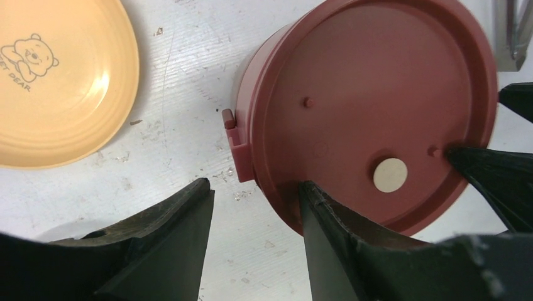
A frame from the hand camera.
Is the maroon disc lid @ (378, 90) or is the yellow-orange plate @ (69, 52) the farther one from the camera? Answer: the yellow-orange plate
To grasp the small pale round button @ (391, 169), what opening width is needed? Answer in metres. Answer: about 0.021 metres
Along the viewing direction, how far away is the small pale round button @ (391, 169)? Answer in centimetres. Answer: about 15.3 centimetres
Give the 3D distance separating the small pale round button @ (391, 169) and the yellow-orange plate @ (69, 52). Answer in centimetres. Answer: about 28.7 centimetres
